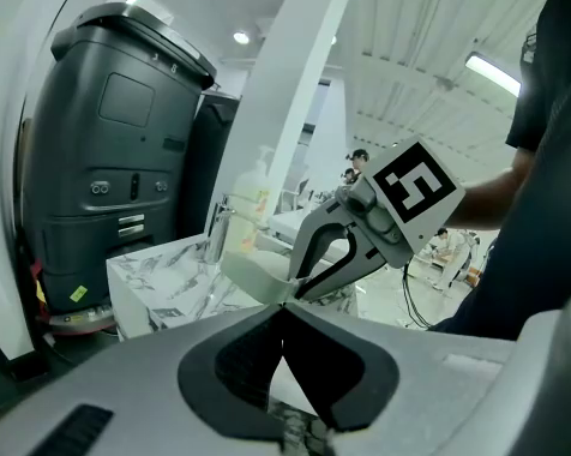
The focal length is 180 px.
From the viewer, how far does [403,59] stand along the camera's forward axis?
1425 millimetres

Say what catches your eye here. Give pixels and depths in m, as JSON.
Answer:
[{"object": "dark grey machine", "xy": [116, 179], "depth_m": 0.400}, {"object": "soap bottle", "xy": [252, 196], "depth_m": 0.440}, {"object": "dish", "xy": [254, 269], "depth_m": 0.161}, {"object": "faucet", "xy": [218, 227], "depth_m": 0.398}]

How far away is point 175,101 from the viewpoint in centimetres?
46.9

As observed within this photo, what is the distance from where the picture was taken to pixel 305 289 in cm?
19.3

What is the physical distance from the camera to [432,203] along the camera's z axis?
121 mm

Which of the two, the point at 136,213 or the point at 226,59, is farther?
the point at 226,59

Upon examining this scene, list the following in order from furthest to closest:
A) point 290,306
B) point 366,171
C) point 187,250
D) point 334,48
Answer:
point 334,48 → point 187,250 → point 366,171 → point 290,306

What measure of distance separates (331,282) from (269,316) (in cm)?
10.2

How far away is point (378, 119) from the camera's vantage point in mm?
3240

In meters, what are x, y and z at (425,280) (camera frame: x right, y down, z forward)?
(2.915, 1.151, 3.228)

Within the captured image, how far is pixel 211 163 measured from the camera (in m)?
0.859

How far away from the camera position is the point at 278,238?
948 mm

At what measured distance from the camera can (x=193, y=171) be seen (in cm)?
87.7

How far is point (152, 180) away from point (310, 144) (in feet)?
17.669

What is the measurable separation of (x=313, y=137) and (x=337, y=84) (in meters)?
1.861

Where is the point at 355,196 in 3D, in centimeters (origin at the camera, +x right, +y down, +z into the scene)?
(6.5, -2.9, 16.0)

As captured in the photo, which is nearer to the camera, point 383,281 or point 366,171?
point 366,171

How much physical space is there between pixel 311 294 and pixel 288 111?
65.9cm
